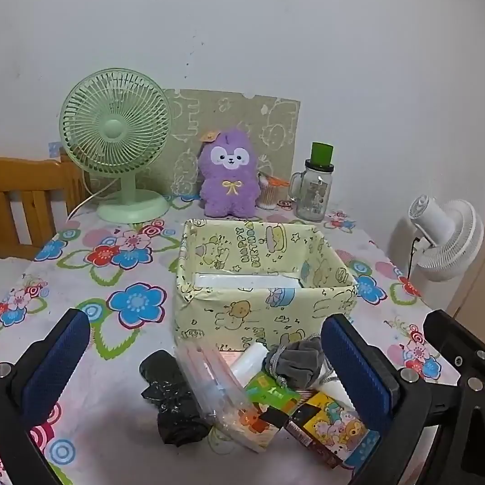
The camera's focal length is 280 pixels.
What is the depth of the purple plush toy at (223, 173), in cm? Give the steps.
Real size: about 12.8 cm
Endpoints: (203, 175), (257, 172)
Size in pixels = sqrt((257 - 203)^2 + (175 - 172)^2) = 54 px
Distance from the camera = focal length * real size / size in pixels = 280 * 12.8 / 54 = 66.4 cm
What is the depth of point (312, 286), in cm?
36.7
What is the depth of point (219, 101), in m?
0.652
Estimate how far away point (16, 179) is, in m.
0.680
